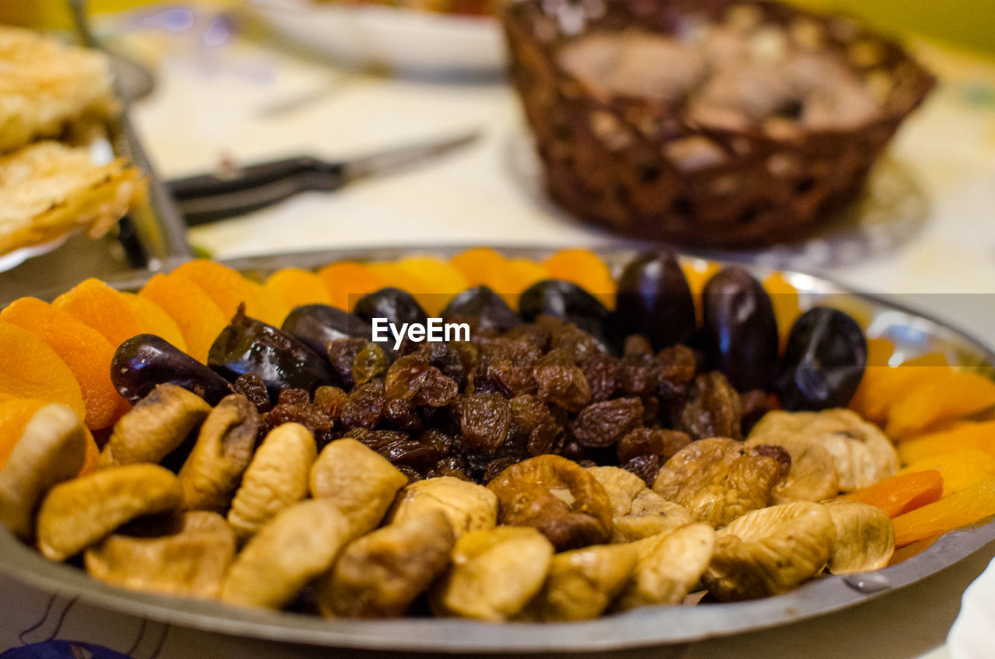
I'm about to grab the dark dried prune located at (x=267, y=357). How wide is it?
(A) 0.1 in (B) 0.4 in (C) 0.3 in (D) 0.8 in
D
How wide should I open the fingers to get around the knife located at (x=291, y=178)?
0.7 in
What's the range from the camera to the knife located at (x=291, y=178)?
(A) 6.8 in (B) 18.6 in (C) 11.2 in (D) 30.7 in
B
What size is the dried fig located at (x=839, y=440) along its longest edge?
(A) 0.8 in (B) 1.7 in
B
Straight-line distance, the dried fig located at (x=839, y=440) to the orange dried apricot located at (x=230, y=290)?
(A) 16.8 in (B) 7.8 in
B
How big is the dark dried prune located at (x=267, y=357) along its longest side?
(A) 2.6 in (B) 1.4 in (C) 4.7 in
B
